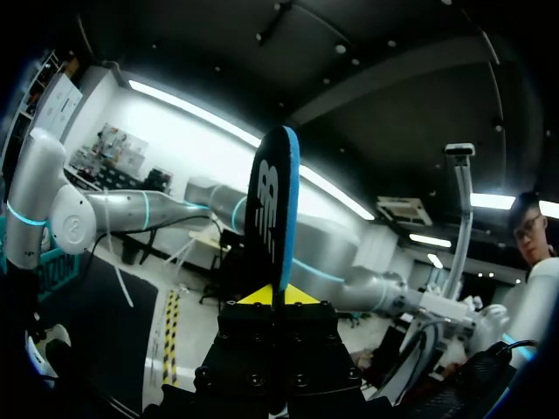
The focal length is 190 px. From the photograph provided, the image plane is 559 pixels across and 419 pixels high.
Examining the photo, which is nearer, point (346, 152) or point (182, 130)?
point (182, 130)

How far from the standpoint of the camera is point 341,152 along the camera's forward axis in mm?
3399

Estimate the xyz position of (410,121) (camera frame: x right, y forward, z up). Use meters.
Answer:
(1.766, 1.809, 1.268)

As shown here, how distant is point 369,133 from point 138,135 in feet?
12.511

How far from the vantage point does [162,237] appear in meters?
2.585

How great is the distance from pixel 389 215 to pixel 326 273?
3962 mm

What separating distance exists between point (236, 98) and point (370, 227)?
417.7 cm

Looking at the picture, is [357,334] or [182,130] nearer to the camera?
[182,130]

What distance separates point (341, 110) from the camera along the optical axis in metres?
2.364

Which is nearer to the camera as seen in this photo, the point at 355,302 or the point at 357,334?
the point at 355,302

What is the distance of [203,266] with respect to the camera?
9.480 feet

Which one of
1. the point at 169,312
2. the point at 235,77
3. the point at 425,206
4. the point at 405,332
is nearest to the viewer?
the point at 405,332

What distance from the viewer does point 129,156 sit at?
6.441ft

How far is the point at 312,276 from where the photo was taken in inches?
11.90

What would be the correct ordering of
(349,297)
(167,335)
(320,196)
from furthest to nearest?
(320,196) > (167,335) > (349,297)

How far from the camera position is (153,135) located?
2294 mm

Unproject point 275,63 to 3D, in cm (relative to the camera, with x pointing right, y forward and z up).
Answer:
(-7.5, 189.9, 208.2)

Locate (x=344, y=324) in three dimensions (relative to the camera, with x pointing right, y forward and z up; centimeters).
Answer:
(130.7, 315.8, -225.8)

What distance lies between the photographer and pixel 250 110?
2757 millimetres

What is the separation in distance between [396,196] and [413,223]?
83.5 centimetres

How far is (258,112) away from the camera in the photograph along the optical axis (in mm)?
2810

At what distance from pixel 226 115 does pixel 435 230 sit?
4779 mm

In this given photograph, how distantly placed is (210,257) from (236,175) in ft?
4.803
